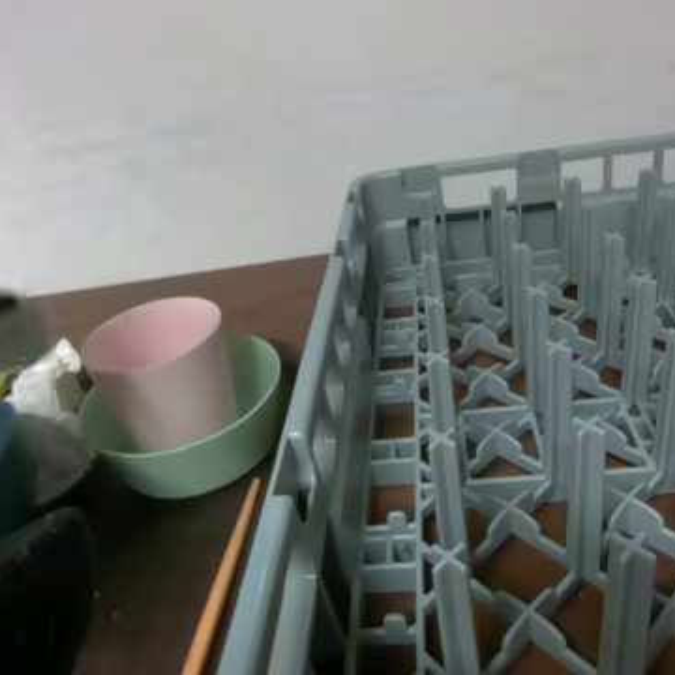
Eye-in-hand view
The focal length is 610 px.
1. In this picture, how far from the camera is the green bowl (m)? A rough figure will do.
~0.32m
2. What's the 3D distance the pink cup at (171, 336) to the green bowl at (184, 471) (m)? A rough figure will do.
~0.08m
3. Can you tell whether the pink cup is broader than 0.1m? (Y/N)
N
